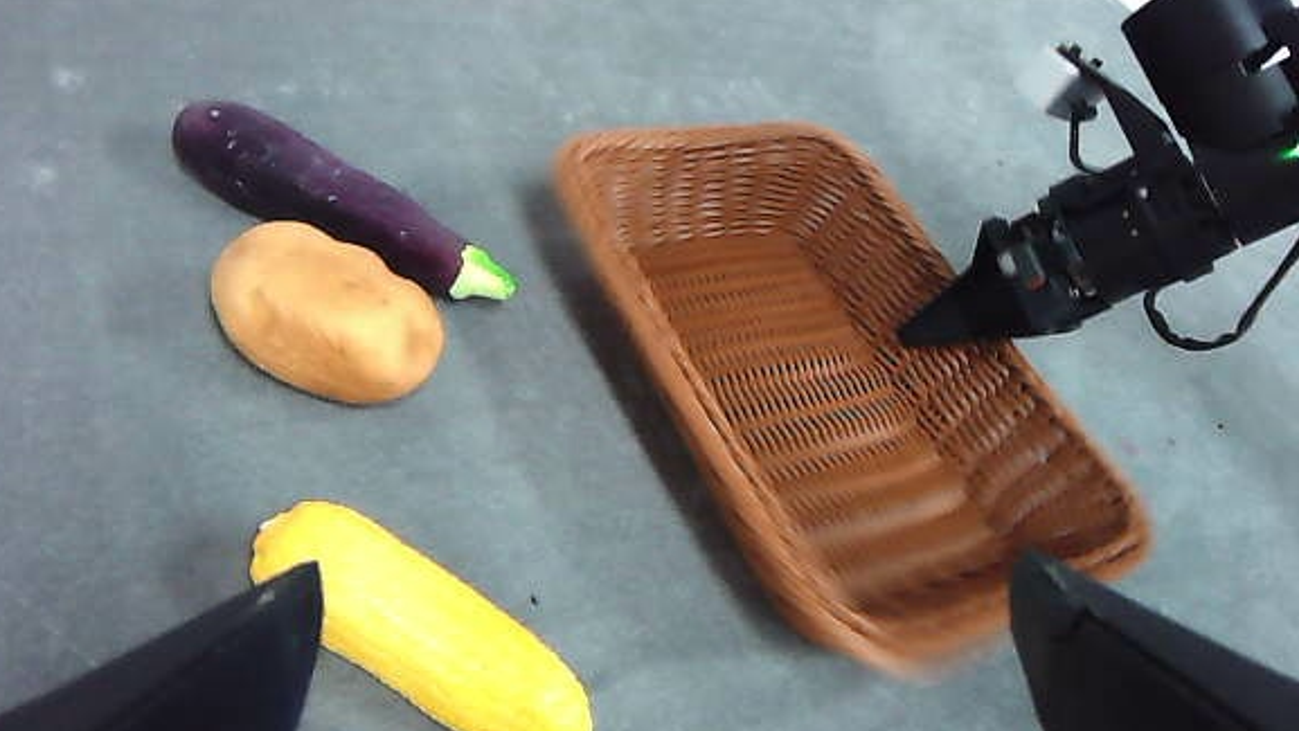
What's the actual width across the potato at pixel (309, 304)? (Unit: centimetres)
6.1 centimetres.
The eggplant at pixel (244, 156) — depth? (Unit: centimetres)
46.8 centimetres.
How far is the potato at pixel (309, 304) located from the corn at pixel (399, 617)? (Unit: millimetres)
132 millimetres.
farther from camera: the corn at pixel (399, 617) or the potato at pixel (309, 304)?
The potato.
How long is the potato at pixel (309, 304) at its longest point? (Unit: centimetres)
9.4 centimetres.
